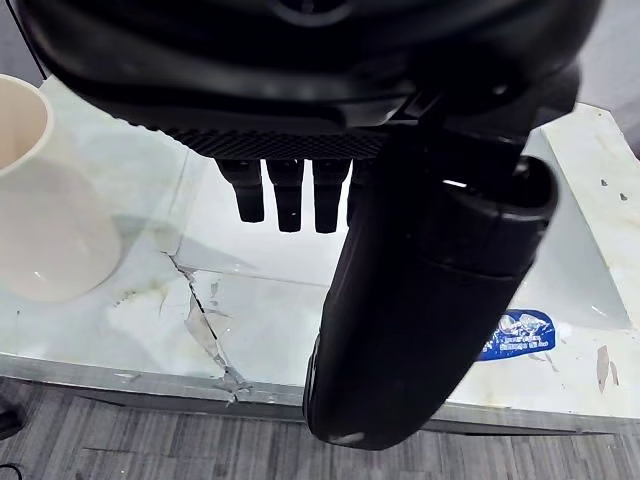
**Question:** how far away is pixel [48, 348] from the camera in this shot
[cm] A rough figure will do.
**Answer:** 21cm

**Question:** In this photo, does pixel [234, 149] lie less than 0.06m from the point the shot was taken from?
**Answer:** no

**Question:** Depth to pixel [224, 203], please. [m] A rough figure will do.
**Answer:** 0.31m

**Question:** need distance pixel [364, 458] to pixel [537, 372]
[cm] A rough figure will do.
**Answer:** 78cm

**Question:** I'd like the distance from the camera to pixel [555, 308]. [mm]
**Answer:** 367mm

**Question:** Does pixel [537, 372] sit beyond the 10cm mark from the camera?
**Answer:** yes

